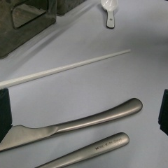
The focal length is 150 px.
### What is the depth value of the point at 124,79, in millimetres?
215 mm

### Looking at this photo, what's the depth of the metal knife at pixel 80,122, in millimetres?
156 mm

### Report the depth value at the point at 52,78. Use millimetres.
196 mm

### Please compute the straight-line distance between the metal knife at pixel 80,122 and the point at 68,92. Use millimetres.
44 mm

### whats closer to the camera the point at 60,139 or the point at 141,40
the point at 60,139

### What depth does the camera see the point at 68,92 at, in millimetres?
184 mm

